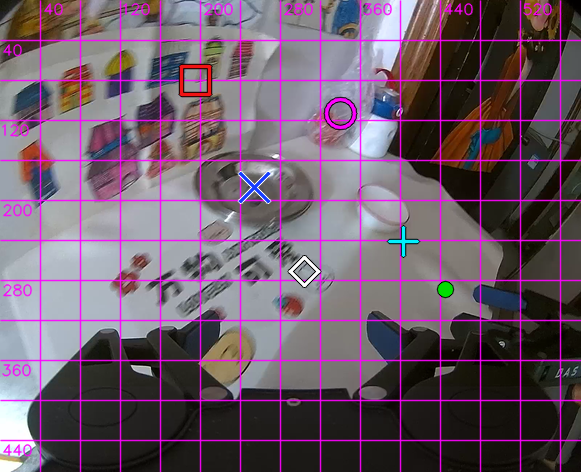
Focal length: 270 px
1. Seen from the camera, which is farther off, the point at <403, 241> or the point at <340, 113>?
the point at <340, 113>
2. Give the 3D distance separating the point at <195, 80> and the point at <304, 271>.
0.292 metres
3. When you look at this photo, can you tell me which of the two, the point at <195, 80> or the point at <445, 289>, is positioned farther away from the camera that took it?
the point at <445, 289>
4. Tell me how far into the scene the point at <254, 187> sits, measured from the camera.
0.392 metres
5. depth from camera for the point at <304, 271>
0.327 metres
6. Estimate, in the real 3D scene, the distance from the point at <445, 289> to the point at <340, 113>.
0.376 metres
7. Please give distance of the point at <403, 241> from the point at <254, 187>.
0.245 metres
